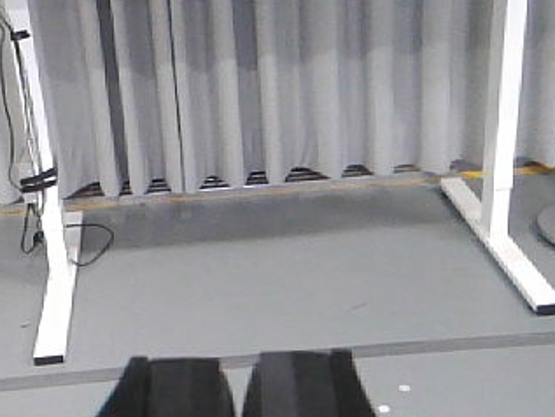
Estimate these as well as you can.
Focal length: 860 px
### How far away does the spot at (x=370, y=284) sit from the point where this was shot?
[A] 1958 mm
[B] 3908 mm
[A]

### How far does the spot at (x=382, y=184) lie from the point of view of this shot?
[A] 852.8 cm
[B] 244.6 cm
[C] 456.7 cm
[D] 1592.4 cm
[B]

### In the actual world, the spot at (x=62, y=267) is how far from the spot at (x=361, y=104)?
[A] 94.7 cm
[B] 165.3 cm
[A]

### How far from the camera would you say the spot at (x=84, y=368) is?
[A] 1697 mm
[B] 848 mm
[A]

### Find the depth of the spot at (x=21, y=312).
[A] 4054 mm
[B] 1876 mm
[B]

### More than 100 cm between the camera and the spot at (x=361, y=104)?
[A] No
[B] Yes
[B]

